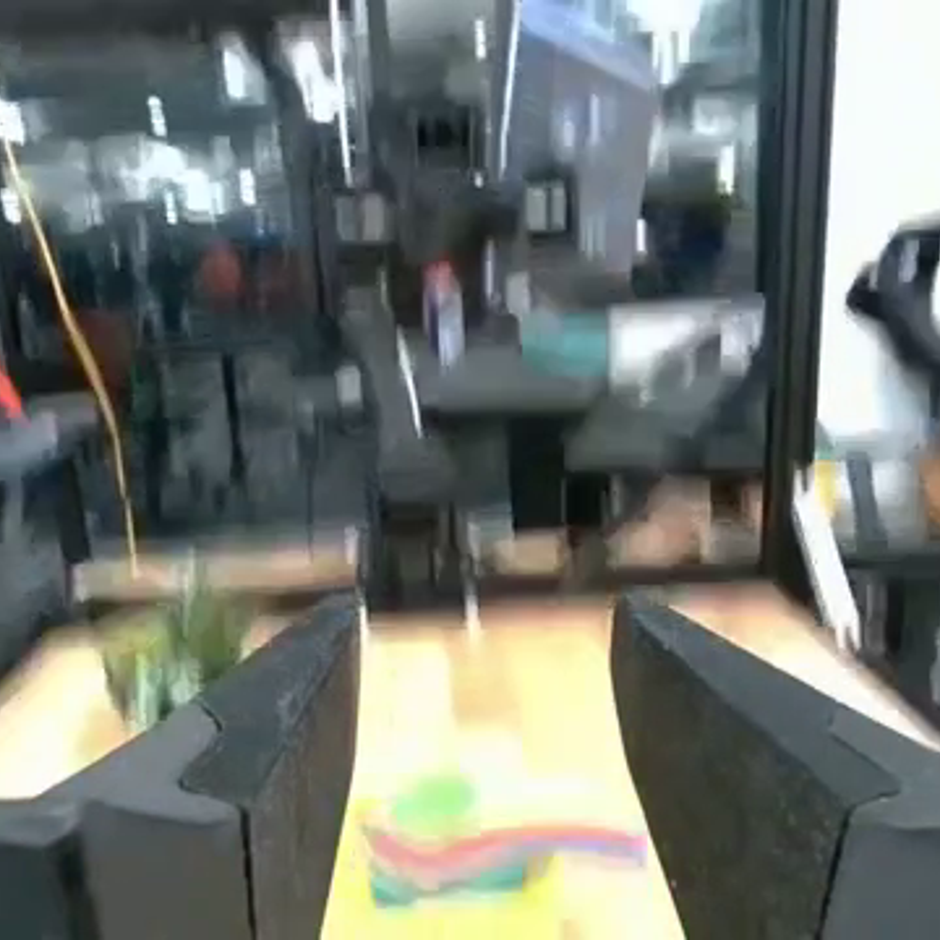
Project the fingertip-to-cups seen at (437,800) vector onto the approach axis: how long is it, in centimeters? Leave out the unit.

27.1

Point the gripper at the cups seen at (437,800): going by the camera picture, up or down?

down

